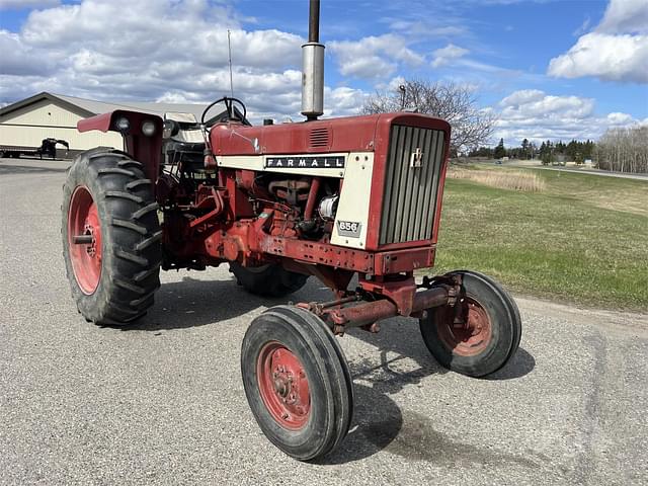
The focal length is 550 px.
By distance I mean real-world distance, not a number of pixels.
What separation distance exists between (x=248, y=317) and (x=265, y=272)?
0.62 meters

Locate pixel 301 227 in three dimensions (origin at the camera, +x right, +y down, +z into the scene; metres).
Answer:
(-0.16, -0.11, 3.78)

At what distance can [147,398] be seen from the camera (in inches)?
135

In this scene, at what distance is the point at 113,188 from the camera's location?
4.27 m

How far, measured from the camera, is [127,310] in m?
4.36

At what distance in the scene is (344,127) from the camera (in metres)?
3.34

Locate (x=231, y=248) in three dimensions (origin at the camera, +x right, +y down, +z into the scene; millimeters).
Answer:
(-779, 47, 4582)

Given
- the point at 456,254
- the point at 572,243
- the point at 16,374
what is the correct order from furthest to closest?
the point at 572,243 → the point at 456,254 → the point at 16,374

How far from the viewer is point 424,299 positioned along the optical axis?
3635mm

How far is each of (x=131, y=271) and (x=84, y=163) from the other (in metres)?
1.10

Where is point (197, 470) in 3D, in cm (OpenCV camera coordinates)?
(-62, 112, 270)

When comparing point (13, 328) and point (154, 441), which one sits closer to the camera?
point (154, 441)

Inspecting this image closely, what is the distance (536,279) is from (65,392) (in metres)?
5.56

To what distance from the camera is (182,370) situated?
3.88m

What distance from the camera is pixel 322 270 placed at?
3930 millimetres

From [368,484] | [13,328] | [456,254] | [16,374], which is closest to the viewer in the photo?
[368,484]

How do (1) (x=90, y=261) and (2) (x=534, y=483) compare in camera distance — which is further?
(1) (x=90, y=261)

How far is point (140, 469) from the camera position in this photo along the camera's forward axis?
2.69 metres

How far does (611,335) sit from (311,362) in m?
3.47

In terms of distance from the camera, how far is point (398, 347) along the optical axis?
448 cm

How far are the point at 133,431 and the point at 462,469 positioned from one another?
179 cm

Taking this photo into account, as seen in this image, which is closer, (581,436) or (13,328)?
(581,436)

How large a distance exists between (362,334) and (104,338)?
213 centimetres
